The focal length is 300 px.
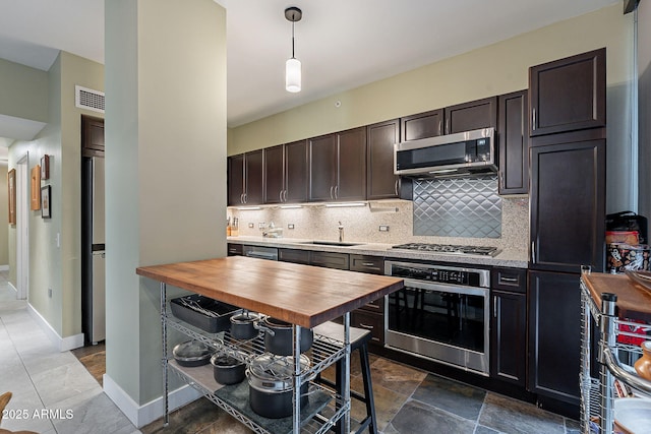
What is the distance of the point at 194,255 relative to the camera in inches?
84.7

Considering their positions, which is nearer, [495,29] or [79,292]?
[495,29]

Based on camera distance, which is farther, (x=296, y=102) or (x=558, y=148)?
(x=296, y=102)

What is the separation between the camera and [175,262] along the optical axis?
203cm

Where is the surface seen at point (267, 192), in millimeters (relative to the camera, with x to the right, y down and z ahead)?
(-843, -352, 4387)

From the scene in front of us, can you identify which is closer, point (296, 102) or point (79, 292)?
point (79, 292)

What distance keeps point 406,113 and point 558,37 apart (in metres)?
1.37

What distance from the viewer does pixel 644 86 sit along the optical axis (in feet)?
6.72

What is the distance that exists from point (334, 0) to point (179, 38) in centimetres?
114

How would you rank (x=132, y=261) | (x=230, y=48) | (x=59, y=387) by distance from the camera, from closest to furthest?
(x=132, y=261) → (x=59, y=387) → (x=230, y=48)

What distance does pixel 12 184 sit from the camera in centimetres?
483

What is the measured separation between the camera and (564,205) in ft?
6.51

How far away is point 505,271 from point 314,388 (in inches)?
61.1

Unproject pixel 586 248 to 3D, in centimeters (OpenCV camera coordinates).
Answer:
(164, 20, 191)

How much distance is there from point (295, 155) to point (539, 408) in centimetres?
341

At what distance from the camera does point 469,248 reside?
8.66ft

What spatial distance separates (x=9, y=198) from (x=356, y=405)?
253 inches

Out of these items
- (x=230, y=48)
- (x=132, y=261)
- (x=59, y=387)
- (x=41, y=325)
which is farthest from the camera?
(x=41, y=325)

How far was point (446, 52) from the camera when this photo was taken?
296 centimetres

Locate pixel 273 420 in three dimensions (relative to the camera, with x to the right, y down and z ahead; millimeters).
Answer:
(-225, 874, 1307)

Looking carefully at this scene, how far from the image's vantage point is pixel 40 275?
11.8 ft

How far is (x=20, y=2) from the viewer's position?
2.27 meters

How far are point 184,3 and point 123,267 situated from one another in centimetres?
183
